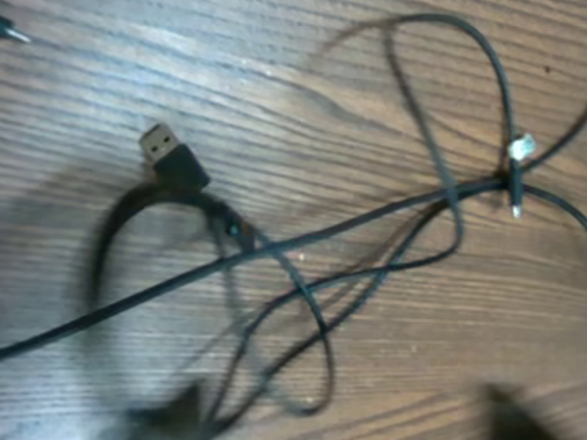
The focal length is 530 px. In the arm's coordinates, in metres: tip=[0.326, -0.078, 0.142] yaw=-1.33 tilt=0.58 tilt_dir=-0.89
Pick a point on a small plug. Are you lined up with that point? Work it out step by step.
Small plug: at (183, 177)
Spot straight below the gripper: (167, 226)
Offset right in the picture ≈ 0.007 m
Offset up in the picture ≈ 0.021 m
Picture right, in the arm's axes = (cos(yaw), sin(yaw)) = (cos(-1.33), sin(-1.33)) = (0.238, -0.971)
Picture up, in the arm's axes = (-sin(yaw), cos(yaw)) = (0.971, 0.238)
Move = offset right × picture right + offset up × picture up = 0.007 × (0.238, -0.971) + 0.021 × (0.971, 0.238) = (0.022, -0.002) m
Target = tip + move = (0.326, -0.078) + (0.022, -0.002) = (0.348, -0.080) m
Distance to move = √(0.022² + (-0.002)²) = 0.022 m
Lined up (within 0.02 m)? 0.022 ≥ 0.02, so no
